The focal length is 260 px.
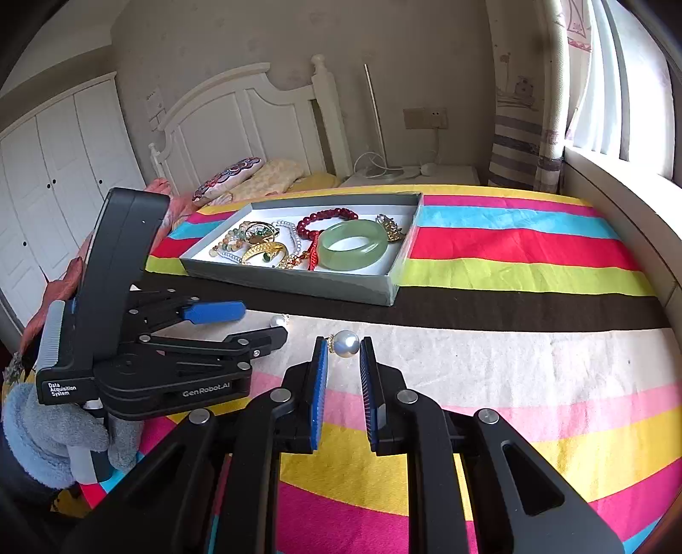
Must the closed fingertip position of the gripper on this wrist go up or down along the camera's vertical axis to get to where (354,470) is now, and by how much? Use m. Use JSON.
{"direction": "down", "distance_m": 0.067}

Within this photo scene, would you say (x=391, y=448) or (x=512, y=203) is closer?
(x=391, y=448)

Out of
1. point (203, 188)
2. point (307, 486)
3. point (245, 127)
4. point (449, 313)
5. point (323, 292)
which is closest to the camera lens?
point (307, 486)

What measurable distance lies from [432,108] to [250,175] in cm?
81.5

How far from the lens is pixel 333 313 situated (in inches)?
8.57

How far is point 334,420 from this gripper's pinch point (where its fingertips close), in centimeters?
5.1

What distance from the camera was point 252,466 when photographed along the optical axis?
4.7 cm

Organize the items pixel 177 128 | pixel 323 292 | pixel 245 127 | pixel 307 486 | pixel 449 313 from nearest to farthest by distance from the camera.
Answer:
pixel 307 486 → pixel 449 313 → pixel 323 292 → pixel 245 127 → pixel 177 128

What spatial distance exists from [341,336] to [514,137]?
744mm

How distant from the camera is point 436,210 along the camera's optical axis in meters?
0.328

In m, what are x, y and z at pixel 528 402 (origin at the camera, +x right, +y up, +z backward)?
(0.113, -0.074, -0.118)

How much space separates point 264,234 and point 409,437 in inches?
13.15

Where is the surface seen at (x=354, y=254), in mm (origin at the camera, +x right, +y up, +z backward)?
(10, 25, -245)

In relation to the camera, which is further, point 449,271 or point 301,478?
point 449,271

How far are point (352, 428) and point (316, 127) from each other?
117.1cm

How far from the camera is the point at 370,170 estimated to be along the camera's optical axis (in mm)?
1020

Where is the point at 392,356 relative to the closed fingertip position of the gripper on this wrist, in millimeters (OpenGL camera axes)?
(33, -15, -44)

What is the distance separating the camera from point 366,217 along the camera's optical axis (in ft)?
1.118

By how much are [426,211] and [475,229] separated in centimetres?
7.9

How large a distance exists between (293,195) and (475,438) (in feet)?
1.656

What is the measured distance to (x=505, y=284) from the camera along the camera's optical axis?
199 millimetres

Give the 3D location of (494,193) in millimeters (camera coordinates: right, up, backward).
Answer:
(236, 137, -344)

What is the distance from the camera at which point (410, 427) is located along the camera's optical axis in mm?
66

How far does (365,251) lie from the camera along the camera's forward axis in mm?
246

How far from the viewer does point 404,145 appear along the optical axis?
972 mm

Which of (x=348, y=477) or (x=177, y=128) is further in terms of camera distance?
(x=177, y=128)

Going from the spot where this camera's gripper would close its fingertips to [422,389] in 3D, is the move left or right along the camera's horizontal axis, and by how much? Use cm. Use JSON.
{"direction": "right", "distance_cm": 4.8}
